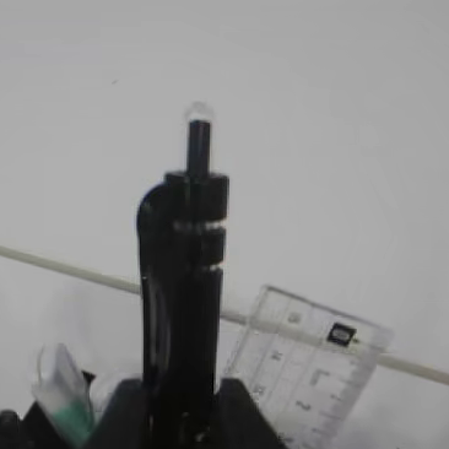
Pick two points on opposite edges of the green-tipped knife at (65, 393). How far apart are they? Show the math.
Actual size ≈ 1.4 cm
Edges: (41, 409), (86, 381)
Size in pixels = √((86 - 41)² + (409 - 381)²) = 53 px
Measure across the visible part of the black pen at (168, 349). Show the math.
Actual size ≈ 1.4 cm
Edges: (142, 348), (215, 353)
Size in pixels = √((215 - 142)² + (353 - 348)²) = 73 px
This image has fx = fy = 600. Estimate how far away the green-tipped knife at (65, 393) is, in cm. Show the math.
Depth = focal length · actual size / size in pixels = 600 · 1.4 / 53 = 15.8 cm
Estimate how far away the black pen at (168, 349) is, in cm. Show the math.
Depth = focal length · actual size / size in pixels = 600 · 1.4 / 73 = 11.5 cm
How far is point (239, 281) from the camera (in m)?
0.298
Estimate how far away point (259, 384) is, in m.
0.128
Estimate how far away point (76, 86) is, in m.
0.409
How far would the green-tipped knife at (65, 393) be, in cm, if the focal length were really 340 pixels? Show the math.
Depth = focal length · actual size / size in pixels = 340 · 1.4 / 53 = 9.0 cm
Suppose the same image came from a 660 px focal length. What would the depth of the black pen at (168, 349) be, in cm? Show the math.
Depth = focal length · actual size / size in pixels = 660 · 1.4 / 73 = 12.7 cm
